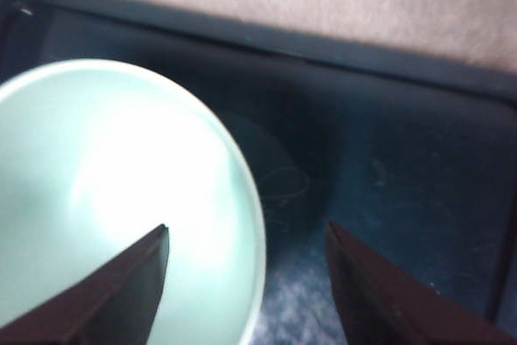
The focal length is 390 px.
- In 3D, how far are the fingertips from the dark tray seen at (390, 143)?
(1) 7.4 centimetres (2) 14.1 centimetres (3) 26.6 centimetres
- 1
